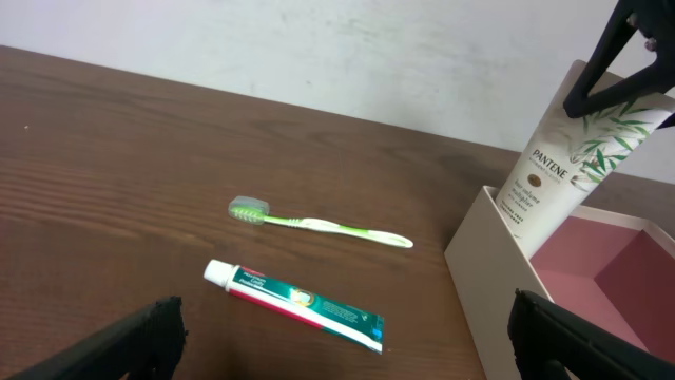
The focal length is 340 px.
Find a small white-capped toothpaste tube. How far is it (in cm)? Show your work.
Position in the image: (327, 315)
Edge pixels: (208, 265), (382, 335)
Size in pixels = √((382 − 208)² + (335 − 265)²) = 188 px
True size ≈ 14.4 cm
Distance from the camera = focal length × true size ÷ size in pixels = 340 × 14.4 ÷ 188 = 26.0 cm
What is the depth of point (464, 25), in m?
0.52
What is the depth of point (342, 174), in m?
0.45
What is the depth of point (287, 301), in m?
0.26
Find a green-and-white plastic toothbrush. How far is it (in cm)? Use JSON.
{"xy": [249, 209], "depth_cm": 33.3}
